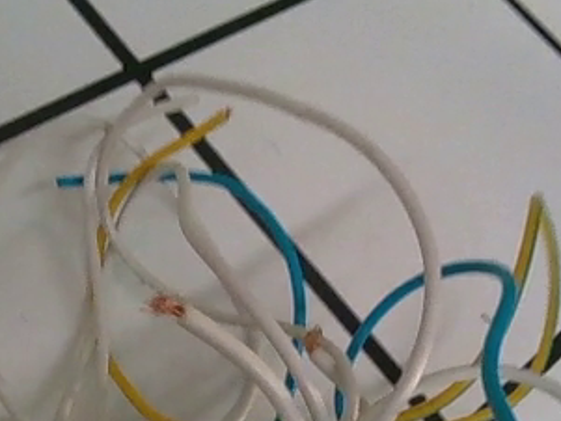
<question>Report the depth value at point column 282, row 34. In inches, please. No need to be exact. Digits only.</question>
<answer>7</answer>
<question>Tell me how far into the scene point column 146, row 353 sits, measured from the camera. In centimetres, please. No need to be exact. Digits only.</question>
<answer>13</answer>
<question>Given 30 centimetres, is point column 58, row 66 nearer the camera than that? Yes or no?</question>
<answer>Yes.</answer>
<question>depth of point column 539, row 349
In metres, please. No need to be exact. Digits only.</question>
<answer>0.15</answer>
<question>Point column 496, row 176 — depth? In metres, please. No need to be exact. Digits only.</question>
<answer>0.17</answer>
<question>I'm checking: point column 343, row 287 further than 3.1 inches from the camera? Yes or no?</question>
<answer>Yes.</answer>
